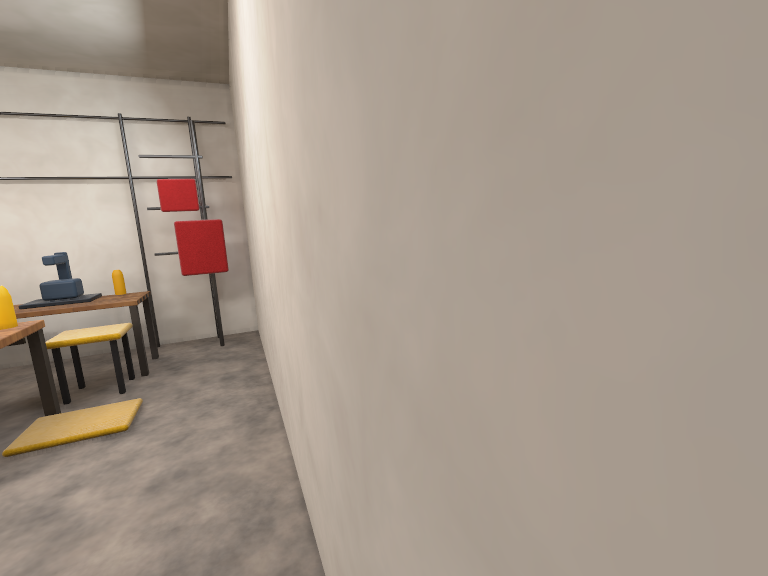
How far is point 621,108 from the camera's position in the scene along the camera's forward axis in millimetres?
182

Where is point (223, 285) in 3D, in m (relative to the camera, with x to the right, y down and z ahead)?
(-2.129, -0.033, 4.892)

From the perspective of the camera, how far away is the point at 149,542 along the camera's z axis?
5.464 feet

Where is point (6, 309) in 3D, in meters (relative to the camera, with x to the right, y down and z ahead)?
(-2.647, 0.151, 2.586)

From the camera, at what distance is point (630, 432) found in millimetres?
198

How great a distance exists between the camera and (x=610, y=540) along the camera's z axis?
0.217 meters

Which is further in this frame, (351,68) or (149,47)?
(149,47)

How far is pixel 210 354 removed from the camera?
4.219 m

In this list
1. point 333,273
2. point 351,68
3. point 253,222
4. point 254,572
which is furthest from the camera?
point 253,222

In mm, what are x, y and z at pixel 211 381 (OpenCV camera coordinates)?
(-1611, 873, 3445)

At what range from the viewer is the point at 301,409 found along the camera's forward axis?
1.555 meters

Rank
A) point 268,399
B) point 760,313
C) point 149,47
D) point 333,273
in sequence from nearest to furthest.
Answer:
point 760,313, point 333,273, point 268,399, point 149,47

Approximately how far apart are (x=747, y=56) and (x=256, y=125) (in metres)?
2.117

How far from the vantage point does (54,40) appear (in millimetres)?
3378

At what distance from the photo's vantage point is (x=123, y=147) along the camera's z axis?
13.809 ft

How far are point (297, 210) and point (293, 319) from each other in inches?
20.63

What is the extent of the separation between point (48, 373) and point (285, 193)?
293.5 centimetres

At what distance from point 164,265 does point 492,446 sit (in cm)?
515.6

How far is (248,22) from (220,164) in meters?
3.318

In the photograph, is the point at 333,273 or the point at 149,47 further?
the point at 149,47

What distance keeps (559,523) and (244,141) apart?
3383 millimetres

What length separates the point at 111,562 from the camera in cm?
157.4

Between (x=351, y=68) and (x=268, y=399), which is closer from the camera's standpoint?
(x=351, y=68)
